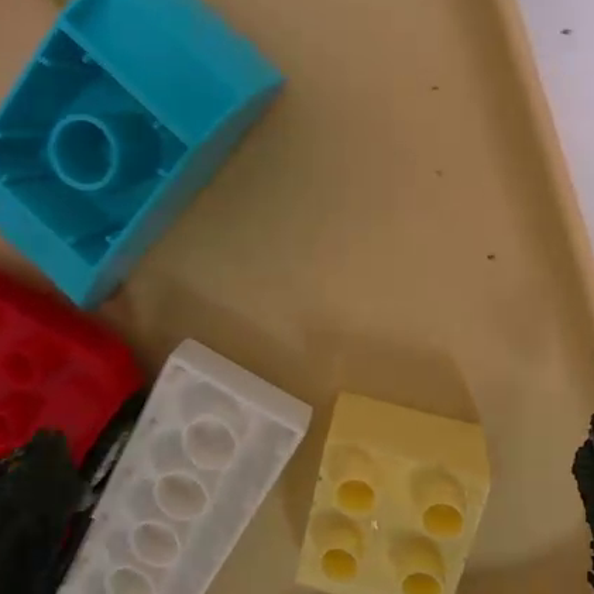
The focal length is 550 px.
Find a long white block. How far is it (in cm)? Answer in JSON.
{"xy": [192, 459], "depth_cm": 11.8}
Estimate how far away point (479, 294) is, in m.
0.113
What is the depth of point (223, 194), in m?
0.118
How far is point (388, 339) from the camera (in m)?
0.119
